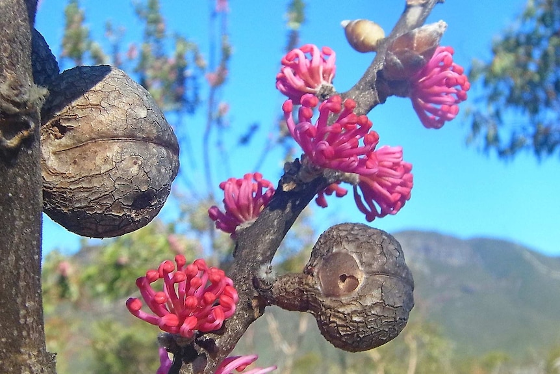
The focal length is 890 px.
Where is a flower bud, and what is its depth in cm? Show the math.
Position in the image: (412, 51)
Opposite edges: (384, 76), (444, 22)
Size in pixels = √((444 - 384)² + (76 - 22)²) = 81 px
True size ≈ 1.5 cm
Distance = focal length × true size / size in pixels = 890 × 1.5 / 81 = 16.5 cm
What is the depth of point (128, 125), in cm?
13.7
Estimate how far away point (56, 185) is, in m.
0.134
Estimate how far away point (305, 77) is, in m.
0.174
